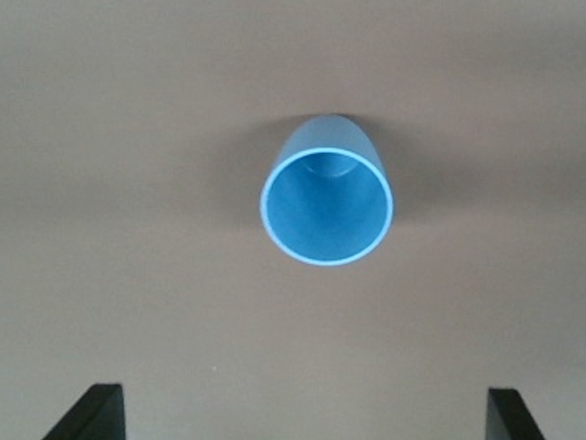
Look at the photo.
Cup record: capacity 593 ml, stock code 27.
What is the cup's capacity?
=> The cup's capacity is 593 ml.
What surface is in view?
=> A plain greyish-beige surface
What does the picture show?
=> A plain blue cup seen from above on a greyish-beige surface, with two dark gripper fingers at the bottom edge.
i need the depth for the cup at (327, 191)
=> 45.3cm
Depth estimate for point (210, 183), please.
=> 47.8cm
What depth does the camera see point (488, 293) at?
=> 50.6cm
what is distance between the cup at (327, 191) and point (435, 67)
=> 11.9cm
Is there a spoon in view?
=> No, there isn't.
